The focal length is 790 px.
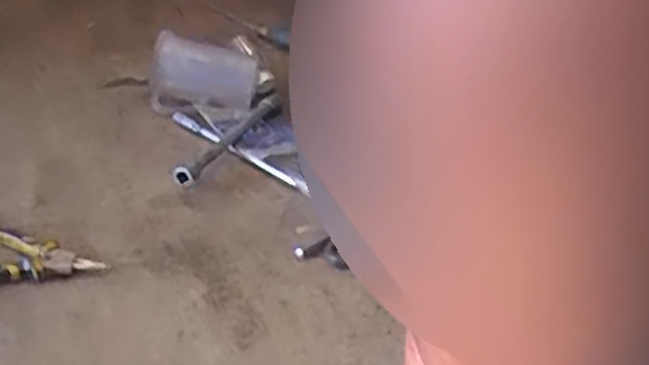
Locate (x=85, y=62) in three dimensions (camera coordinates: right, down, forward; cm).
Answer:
(-37.2, -18.7, 120.6)

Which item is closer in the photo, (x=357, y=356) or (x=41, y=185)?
(x=357, y=356)

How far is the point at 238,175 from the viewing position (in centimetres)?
94.5

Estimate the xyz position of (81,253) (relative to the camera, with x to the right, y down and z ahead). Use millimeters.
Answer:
(-236, 69, 755)

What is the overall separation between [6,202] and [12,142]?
0.477 feet

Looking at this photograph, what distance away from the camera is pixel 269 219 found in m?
0.860

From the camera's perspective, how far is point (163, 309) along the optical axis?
71.1 cm

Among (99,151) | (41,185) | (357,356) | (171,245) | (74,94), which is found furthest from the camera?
(74,94)

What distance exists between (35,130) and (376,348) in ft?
1.857

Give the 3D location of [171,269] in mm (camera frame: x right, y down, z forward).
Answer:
(-151, 85, 771)

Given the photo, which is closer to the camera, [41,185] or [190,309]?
[190,309]

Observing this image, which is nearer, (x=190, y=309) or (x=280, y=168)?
(x=190, y=309)

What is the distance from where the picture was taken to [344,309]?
0.735 m

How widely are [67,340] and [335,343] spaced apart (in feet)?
0.757

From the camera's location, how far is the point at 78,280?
0.735m

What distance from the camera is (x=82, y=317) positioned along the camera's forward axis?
69.0 cm

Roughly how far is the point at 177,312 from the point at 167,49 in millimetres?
458

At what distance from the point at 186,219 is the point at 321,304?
201 mm

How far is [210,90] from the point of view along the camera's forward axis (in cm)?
107.6

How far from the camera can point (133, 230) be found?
81.9 cm

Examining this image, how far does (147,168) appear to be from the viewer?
96.0cm

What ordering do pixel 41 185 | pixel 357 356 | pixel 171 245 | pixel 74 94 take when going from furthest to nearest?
pixel 74 94, pixel 41 185, pixel 171 245, pixel 357 356

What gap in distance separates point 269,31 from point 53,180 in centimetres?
51.3
